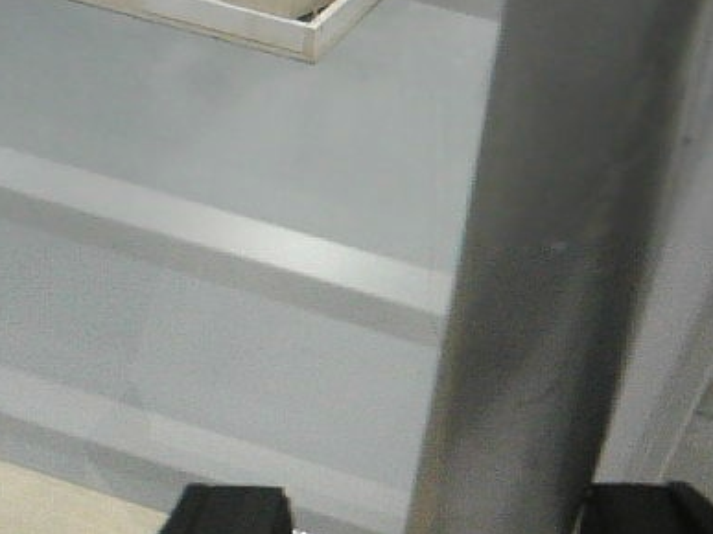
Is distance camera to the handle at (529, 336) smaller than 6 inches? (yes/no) yes
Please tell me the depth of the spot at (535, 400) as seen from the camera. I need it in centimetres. 9.6 centimetres
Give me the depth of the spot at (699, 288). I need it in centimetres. 27.1 centimetres
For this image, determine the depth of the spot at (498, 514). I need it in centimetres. 10.6 centimetres
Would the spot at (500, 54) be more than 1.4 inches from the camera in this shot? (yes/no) yes
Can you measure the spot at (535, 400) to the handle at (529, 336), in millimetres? 9 millimetres
